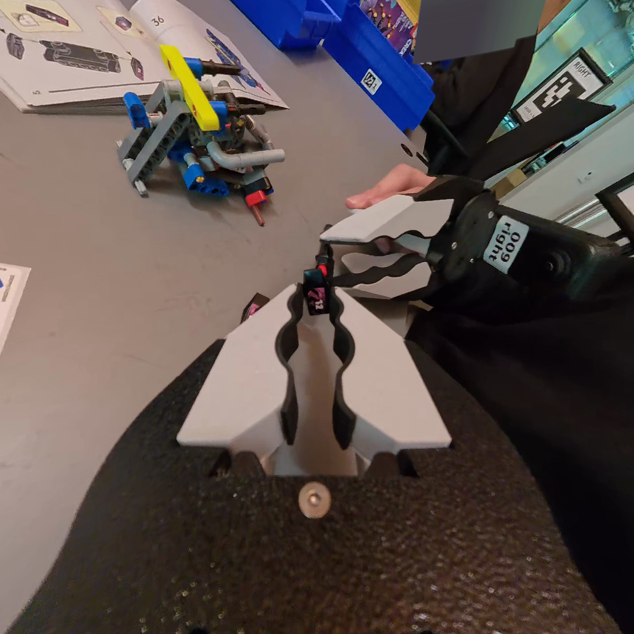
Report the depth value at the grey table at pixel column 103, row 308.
5.0 in from the camera.
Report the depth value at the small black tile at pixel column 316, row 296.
5.8 in from the camera.
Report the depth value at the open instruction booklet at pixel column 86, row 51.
6.8 in from the camera.
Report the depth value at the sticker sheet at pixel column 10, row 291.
4.3 in from the camera.
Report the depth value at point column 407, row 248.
9.4 in from the camera.
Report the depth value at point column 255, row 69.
12.8 in from the camera.
